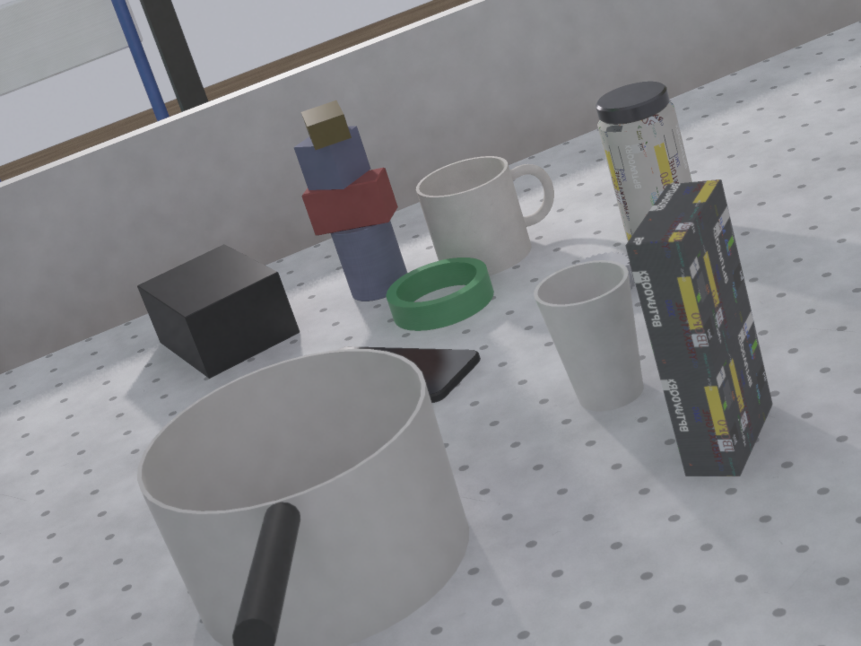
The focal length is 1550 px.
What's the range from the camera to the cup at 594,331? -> 111.5 cm
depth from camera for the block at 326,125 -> 139.2 cm
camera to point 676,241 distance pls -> 95.4 cm
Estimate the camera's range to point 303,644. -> 98.1 cm
